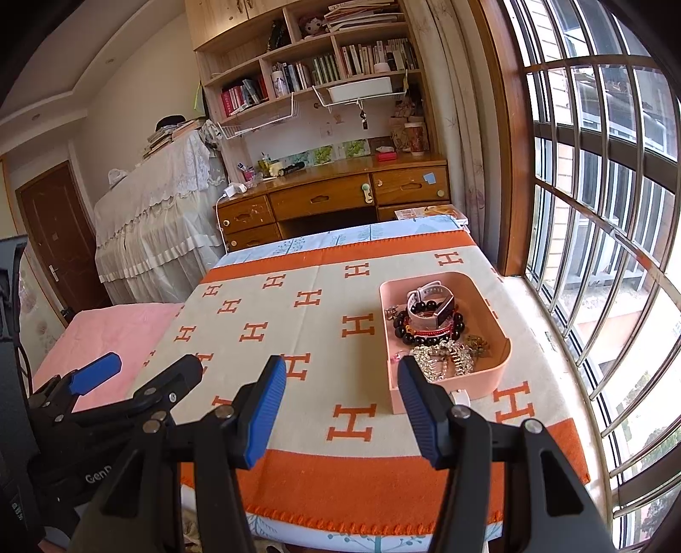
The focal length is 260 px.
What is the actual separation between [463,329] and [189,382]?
297mm

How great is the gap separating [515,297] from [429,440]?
3.094 ft

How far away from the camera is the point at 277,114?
130.0 centimetres

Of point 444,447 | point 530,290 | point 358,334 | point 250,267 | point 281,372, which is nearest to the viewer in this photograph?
point 444,447

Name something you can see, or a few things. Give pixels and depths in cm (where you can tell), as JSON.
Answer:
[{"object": "sparkly chain bracelet", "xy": [443, 361]}, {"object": "pink tray", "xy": [494, 314]}, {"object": "dark bead bracelet", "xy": [408, 338]}, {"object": "pale watch", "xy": [428, 300], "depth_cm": 35.9}, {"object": "barred window", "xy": [605, 212]}]

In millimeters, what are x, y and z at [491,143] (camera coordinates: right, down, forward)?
(560, -557, 732)

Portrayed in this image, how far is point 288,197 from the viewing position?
114.6cm

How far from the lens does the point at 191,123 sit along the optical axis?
3.672ft

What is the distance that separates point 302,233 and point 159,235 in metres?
0.89

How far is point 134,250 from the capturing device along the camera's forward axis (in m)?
1.34

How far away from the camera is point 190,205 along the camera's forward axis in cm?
122.3

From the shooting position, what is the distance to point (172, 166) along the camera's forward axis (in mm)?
1183

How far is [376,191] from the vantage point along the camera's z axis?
106.6cm

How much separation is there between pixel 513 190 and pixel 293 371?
2.866ft

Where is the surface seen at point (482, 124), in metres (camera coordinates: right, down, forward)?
(0.547, -0.652, 0.743)

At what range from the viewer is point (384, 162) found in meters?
1.07

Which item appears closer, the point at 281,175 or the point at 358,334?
the point at 358,334

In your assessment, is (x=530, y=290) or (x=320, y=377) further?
(x=530, y=290)
